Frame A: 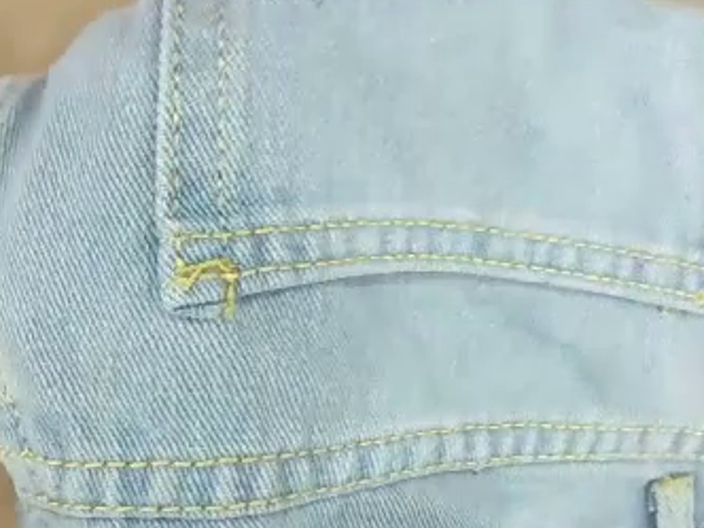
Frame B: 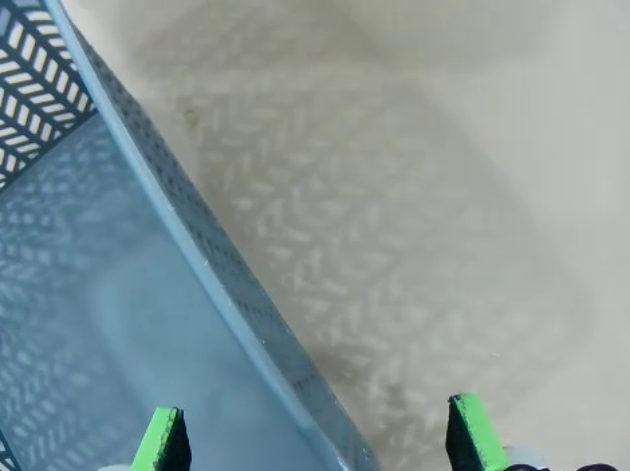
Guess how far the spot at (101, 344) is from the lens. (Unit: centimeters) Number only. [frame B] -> 26.0
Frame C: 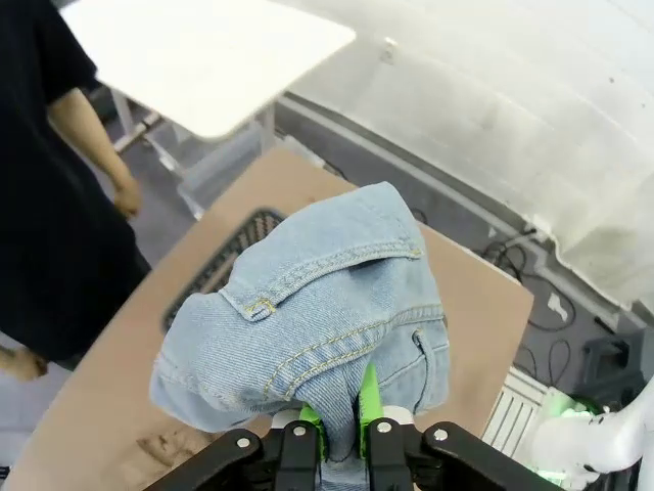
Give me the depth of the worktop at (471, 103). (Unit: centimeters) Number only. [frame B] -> 26.4
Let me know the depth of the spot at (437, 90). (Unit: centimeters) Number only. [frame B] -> 26.8
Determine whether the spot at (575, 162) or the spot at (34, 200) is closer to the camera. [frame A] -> spot at (34, 200)
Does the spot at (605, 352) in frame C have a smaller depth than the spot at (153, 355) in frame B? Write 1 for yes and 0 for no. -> 0
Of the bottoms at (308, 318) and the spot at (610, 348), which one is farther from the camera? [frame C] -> spot at (610, 348)
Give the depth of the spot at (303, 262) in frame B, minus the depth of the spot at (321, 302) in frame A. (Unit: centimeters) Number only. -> 13.9
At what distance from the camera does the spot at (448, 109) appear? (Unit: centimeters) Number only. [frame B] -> 26.5
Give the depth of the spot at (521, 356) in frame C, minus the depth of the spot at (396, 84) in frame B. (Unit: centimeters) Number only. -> 114.1
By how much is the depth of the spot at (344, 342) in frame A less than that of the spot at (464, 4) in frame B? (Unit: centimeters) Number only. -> 15.8
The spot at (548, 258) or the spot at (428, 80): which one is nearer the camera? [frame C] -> spot at (428, 80)
